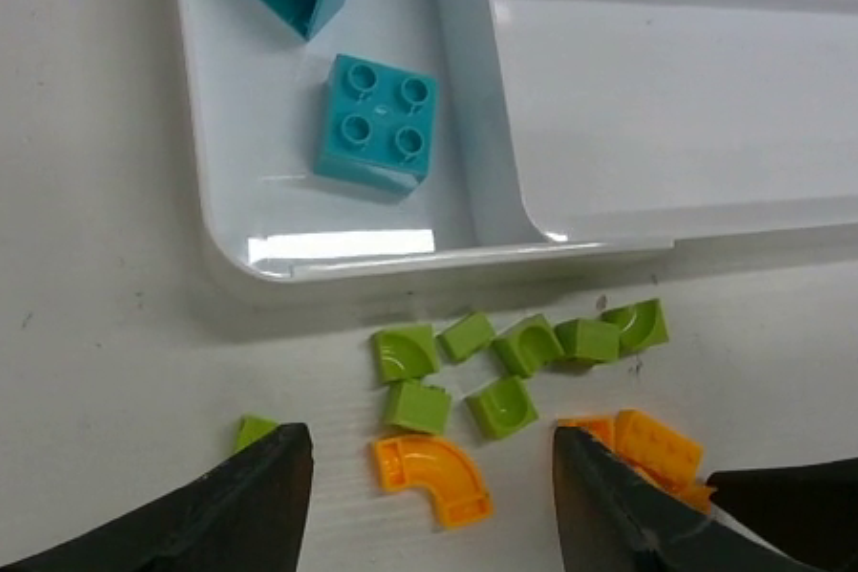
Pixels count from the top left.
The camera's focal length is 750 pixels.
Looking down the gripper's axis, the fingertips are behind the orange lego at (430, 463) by 0.04 m.
